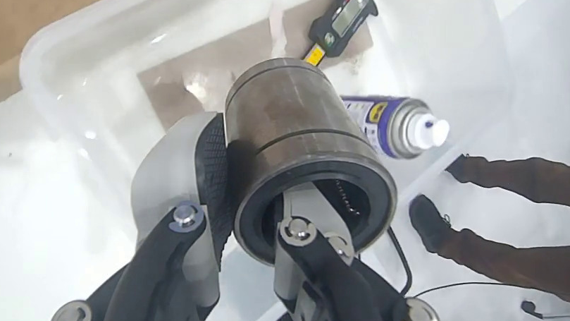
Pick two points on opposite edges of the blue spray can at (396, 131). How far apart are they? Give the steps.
Physical size ≈ 4.2 cm
Edges: (396, 97), (396, 159)
Apparent size = 159 - 97 = 62 px
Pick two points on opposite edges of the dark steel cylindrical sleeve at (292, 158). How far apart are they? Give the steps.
Physical size ≈ 5.1 cm
Edges: (228, 169), (372, 145)
Apparent size = √((372 - 228)² + (169 - 145)²) = 146 px
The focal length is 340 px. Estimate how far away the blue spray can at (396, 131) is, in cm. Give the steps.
Distance = focal length × physical size / apparent size = 340 × 4.2 / 62 = 23.0 cm
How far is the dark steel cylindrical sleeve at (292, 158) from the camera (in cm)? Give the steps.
Distance = focal length × physical size / apparent size = 340 × 5.1 / 146 = 11.9 cm
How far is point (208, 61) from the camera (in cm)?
26.8
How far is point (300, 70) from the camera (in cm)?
14.4
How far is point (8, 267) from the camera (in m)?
0.232
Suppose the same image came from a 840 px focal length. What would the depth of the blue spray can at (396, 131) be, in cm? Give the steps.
Distance = focal length × physical size / apparent size = 840 × 4.2 / 62 = 56.9 cm
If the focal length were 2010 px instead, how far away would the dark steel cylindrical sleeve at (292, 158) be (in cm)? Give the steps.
Distance = focal length × physical size / apparent size = 2010 × 5.1 / 146 = 70.2 cm
